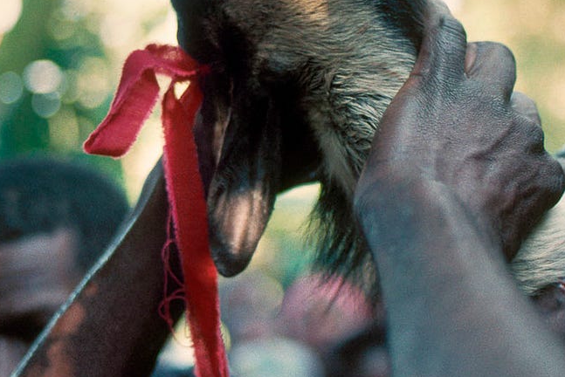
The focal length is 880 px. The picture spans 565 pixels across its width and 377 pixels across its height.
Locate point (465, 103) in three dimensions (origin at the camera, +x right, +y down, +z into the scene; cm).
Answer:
(26, -12, 122)

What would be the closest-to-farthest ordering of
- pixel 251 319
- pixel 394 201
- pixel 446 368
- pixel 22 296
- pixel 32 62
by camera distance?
pixel 446 368 → pixel 394 201 → pixel 22 296 → pixel 251 319 → pixel 32 62

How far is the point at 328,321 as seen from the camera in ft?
18.0

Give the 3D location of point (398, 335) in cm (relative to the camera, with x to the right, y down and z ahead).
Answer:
(13, 16, 99)

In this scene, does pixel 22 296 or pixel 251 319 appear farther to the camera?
pixel 251 319

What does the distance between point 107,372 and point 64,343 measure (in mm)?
103

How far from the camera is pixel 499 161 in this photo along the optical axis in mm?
1193

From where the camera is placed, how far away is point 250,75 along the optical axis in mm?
1379

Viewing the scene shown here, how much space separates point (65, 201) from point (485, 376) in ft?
7.26

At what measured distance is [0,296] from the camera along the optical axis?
2605 millimetres

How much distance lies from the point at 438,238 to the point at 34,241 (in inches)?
76.3

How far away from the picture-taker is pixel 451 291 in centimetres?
97

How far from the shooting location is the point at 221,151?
145 cm

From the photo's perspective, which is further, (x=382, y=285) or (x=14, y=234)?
(x=14, y=234)

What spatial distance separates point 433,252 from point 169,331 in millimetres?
846

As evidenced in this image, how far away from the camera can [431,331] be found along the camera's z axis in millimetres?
955

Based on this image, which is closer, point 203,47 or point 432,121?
point 432,121

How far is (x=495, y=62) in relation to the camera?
131 cm

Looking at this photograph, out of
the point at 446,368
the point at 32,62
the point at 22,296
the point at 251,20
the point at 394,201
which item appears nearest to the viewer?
the point at 446,368

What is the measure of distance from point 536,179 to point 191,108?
0.59 metres

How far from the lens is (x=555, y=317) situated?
4.58 feet

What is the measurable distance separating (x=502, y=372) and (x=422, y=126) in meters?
0.39

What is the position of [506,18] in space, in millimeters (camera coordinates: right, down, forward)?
(3713, -2807, 14170)
